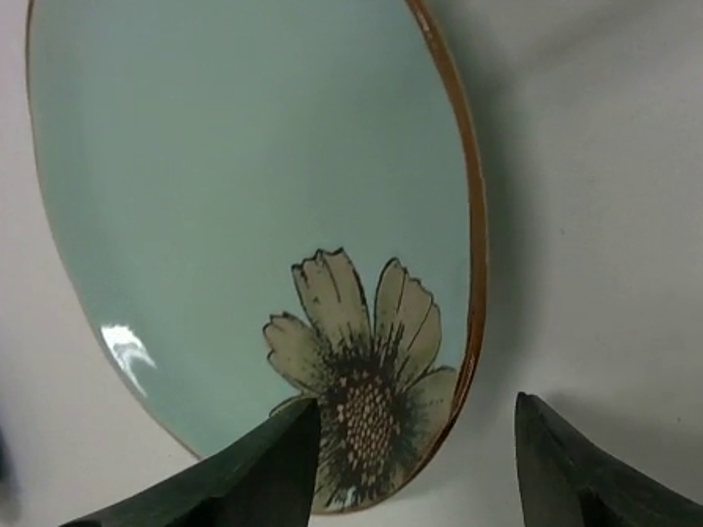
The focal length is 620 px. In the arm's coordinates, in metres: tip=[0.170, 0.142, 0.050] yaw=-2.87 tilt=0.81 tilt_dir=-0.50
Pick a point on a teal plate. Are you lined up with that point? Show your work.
Teal plate: pixel (258, 170)
Spot straight below the gripper: (460, 387)
Offset right in the image ≈ -0.076 m
Offset up in the image ≈ 0.051 m
Image right, in the arm's axes = (cos(yaw), sin(yaw)) = (cos(-2.87), sin(-2.87)) = (-0.963, -0.268)
Image up, in the arm's axes = (-sin(yaw), cos(yaw)) = (0.268, -0.963)
Move = offset right · image right + offset up · image up = -0.076 · (-0.963, -0.268) + 0.051 · (0.268, -0.963) = (0.087, -0.029) m
Target = tip + move = (0.170, 0.142) + (0.087, -0.029) = (0.257, 0.113) m
Distance to move = √(0.087² + (-0.029)²) = 0.092 m
Lined up (within 0.02 m)? 0.092 ≥ 0.02, so no
